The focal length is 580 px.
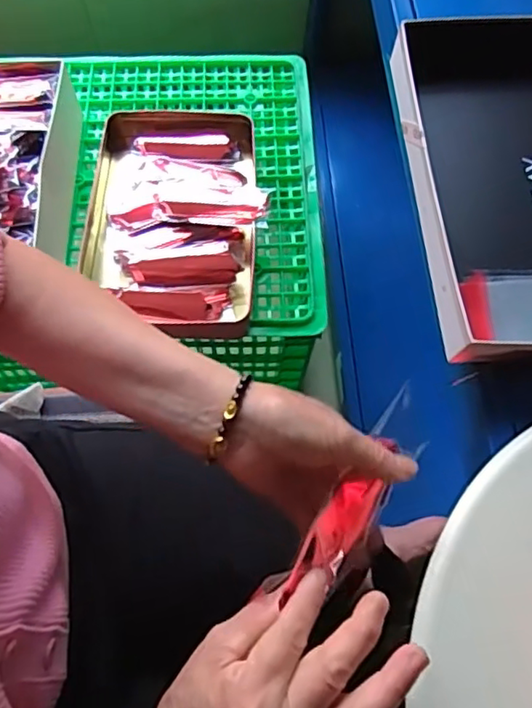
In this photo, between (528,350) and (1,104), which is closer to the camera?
(528,350)

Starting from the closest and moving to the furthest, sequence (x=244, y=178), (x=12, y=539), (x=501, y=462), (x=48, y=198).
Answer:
(x=12, y=539) → (x=501, y=462) → (x=48, y=198) → (x=244, y=178)

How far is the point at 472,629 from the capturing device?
1.254ft

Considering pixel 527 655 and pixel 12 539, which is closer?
pixel 12 539

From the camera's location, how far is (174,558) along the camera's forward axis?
0.49 meters

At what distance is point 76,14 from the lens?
3.913 ft

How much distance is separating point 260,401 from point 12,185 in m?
0.45

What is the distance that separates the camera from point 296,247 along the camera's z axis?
0.74 metres

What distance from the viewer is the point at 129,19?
1.23m

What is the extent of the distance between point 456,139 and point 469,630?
41.7 centimetres

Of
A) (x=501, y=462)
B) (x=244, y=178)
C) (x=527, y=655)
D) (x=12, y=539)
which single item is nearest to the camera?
(x=12, y=539)

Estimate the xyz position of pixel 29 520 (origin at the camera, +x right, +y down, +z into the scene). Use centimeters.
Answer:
(-14.3, 9.4, 36.6)

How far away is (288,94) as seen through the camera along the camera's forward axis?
0.80 metres

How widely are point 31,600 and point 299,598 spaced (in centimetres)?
14.5

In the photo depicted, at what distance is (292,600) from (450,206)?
419 millimetres

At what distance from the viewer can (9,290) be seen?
1.141ft

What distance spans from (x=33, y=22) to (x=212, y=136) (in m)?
0.81

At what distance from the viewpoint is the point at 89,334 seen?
35.4 centimetres

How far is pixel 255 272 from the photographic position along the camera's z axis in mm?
727

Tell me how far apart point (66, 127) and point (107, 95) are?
107mm

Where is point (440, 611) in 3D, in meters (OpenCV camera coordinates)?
(0.102, 0.146, 0.388)

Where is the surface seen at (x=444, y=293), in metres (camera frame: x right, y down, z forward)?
(0.133, -0.052, 0.445)

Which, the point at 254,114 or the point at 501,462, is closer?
the point at 501,462
